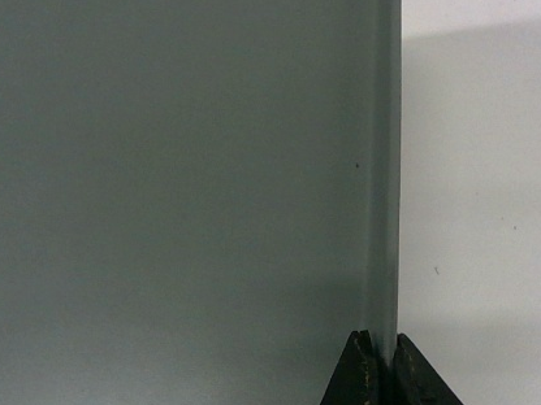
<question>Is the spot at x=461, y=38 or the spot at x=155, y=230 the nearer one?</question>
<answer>the spot at x=155, y=230</answer>
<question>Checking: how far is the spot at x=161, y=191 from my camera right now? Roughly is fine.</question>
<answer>14 cm</answer>
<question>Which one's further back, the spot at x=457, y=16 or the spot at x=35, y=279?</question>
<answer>the spot at x=457, y=16</answer>
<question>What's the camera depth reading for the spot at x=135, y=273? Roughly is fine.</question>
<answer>13 cm</answer>
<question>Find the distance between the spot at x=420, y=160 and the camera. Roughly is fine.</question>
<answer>24 cm</answer>
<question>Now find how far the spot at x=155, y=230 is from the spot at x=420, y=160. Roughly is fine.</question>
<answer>15 cm</answer>
